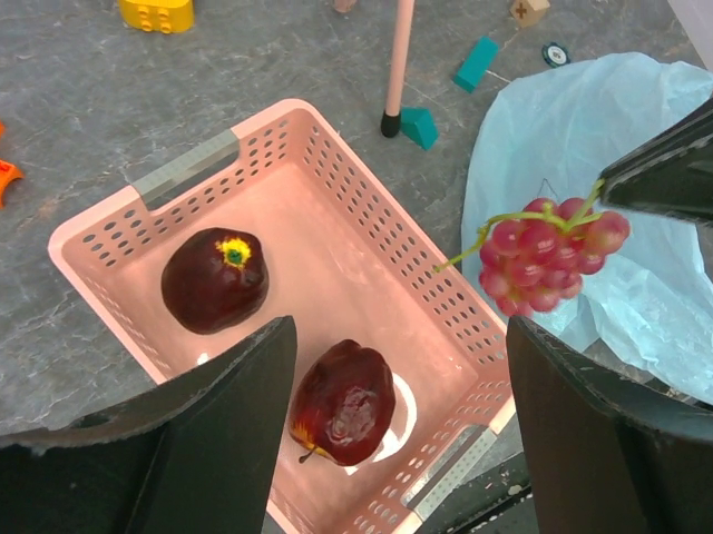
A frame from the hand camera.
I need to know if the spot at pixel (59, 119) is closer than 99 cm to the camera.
Yes
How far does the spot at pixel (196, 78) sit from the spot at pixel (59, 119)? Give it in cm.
Estimated: 11.8 cm.
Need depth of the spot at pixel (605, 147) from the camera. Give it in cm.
Depth: 38.4 cm.
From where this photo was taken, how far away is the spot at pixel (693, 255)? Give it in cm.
Somewhere near 32.8 cm.
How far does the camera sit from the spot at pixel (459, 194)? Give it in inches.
Maybe 19.3 in.
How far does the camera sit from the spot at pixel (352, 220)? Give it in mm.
The depth is 441 mm.
